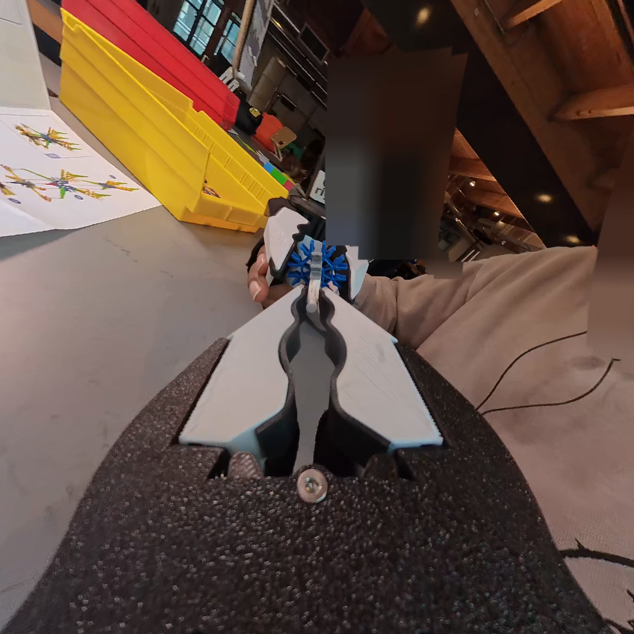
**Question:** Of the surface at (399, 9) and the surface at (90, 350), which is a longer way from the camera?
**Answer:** The surface at (399, 9).

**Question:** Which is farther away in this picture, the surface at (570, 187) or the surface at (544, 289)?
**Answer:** The surface at (570, 187).

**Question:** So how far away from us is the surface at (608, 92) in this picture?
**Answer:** About 2856 millimetres.

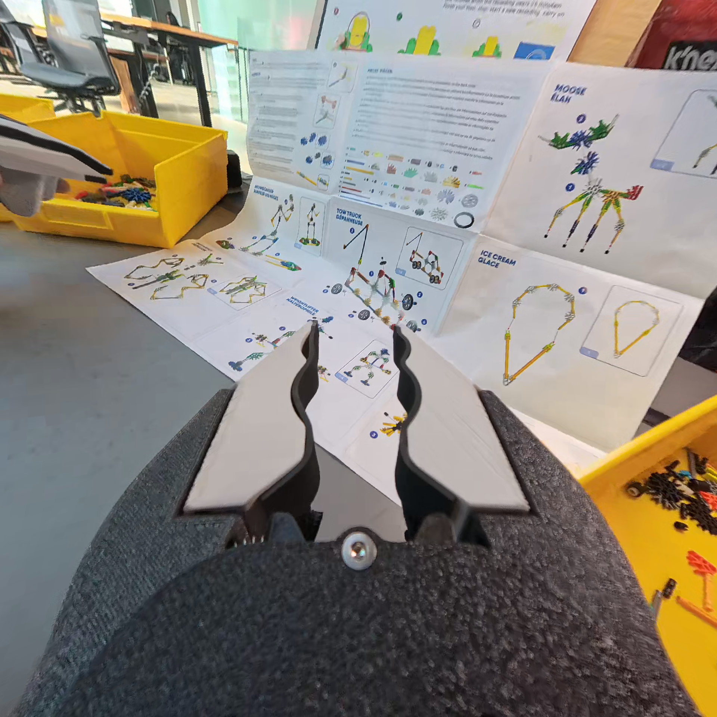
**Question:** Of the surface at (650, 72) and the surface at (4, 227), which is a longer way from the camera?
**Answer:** The surface at (4, 227).

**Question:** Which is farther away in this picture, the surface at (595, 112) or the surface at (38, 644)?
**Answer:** The surface at (595, 112).

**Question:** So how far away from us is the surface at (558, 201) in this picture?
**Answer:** About 263 millimetres.

